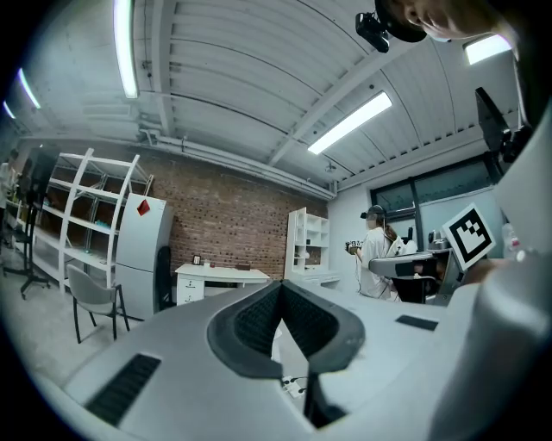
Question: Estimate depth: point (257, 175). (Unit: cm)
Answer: 241cm

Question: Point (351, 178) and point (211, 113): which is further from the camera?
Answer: point (351, 178)

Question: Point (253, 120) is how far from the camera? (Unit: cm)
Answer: 148cm

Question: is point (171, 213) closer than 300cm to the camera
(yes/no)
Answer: yes

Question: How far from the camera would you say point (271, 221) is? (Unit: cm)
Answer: 248cm

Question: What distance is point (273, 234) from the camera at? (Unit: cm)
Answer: 247cm

